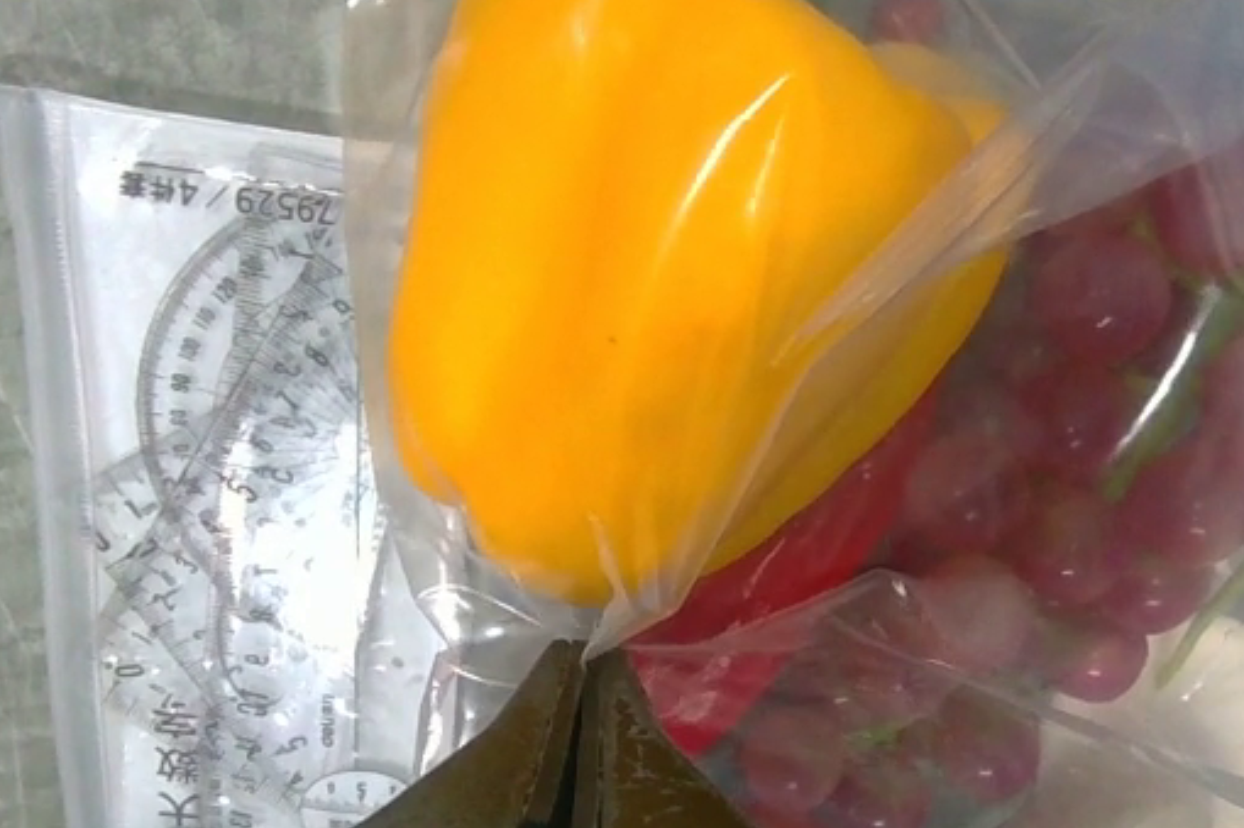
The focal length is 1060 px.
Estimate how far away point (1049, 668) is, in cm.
18.0
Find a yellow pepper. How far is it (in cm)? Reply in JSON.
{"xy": [685, 150], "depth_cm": 11.5}
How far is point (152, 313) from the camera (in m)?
0.184
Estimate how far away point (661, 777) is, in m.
0.093
